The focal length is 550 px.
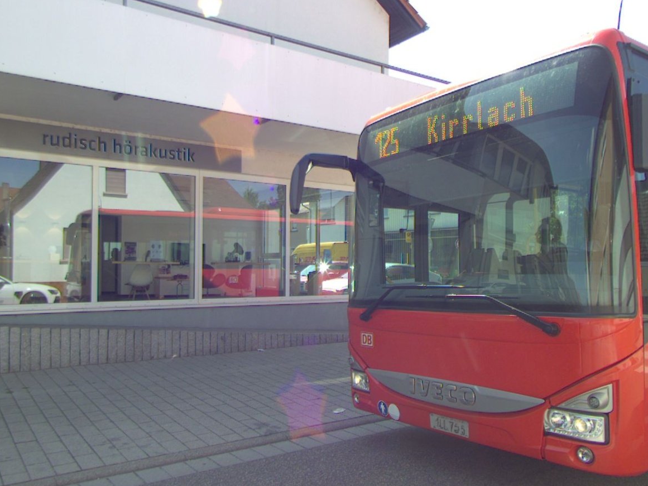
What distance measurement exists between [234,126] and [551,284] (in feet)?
20.9

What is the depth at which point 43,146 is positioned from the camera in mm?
8166

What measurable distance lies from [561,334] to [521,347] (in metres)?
0.28

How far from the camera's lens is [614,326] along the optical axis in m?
3.31

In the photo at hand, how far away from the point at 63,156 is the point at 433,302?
6.74 meters

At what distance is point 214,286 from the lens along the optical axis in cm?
1460

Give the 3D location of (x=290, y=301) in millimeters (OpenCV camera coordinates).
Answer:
(-693, 1138, 11028)

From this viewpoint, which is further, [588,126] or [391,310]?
[391,310]

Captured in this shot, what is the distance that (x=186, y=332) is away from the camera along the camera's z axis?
8517 millimetres

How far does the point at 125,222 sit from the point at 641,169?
40.0 feet

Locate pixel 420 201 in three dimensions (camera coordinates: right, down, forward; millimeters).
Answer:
(781, -326, 4564)

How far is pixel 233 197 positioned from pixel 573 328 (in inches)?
504

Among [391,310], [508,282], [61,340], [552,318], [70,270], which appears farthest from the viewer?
[70,270]

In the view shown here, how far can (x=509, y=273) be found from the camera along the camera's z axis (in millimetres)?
3855

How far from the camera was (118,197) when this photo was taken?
1340 centimetres

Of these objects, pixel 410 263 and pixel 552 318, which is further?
pixel 410 263

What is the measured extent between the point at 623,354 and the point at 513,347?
609 millimetres

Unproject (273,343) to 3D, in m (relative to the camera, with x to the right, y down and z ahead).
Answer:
(-0.90, 1.68, 9.45)

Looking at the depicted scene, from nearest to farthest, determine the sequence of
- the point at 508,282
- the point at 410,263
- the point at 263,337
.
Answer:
the point at 508,282 → the point at 410,263 → the point at 263,337

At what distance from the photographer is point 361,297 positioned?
508cm

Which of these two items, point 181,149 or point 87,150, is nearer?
point 87,150

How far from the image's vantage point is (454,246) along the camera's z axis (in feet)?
20.6

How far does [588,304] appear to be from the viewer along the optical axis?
3403mm
